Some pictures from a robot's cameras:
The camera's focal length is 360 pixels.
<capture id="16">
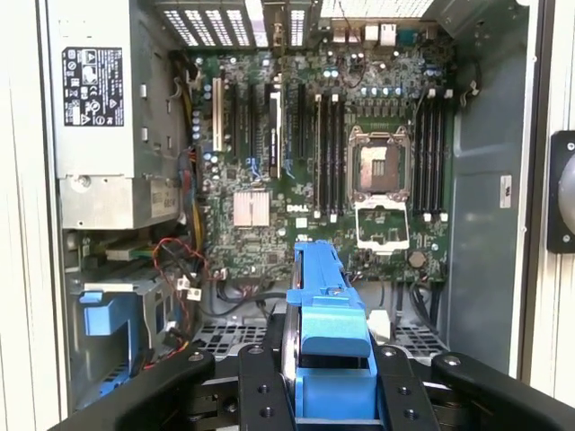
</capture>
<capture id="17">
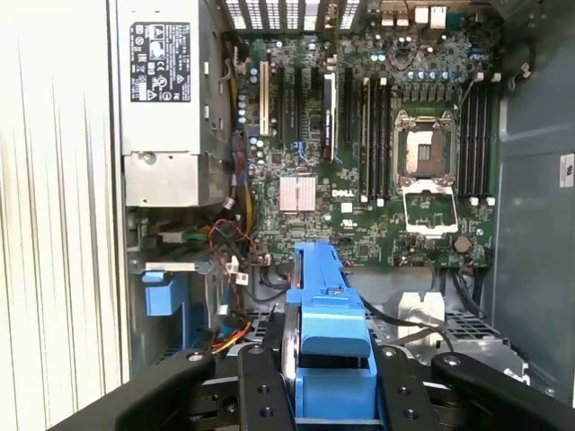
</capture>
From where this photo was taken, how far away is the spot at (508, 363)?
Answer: That's 34.8 centimetres.
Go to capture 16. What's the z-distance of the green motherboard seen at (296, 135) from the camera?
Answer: It's roughly 44.0 centimetres from the lens.
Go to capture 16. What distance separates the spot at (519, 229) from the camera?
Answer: Roughly 30.5 centimetres from the viewpoint.
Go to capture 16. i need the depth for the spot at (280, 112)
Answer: Roughly 37.0 centimetres from the viewpoint.
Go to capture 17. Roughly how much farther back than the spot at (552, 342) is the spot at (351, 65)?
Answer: 8.5 centimetres.
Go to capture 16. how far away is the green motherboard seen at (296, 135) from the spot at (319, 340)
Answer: Estimated: 36.6 centimetres.
